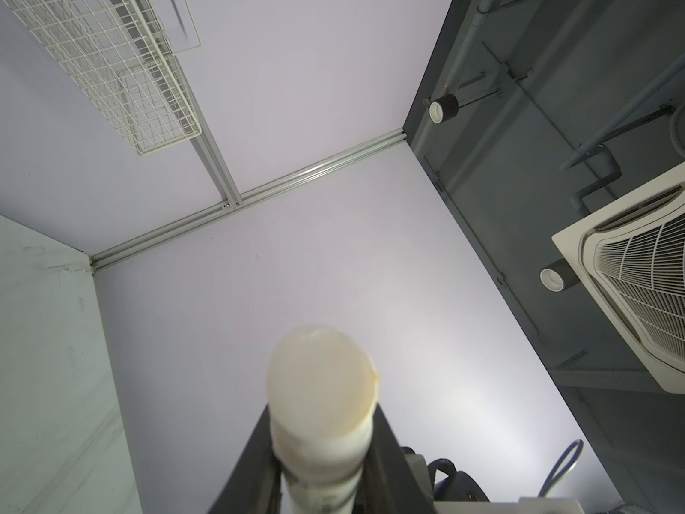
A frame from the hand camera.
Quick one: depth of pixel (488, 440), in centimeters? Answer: About 70.9cm.
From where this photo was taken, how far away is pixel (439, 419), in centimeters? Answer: Roughly 71.1cm from the viewpoint.
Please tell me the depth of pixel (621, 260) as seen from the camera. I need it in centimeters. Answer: Depth: 164.2cm.
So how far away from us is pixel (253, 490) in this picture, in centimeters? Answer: About 6.1cm.
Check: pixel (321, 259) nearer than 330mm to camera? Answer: No.
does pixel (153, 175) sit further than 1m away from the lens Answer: No.
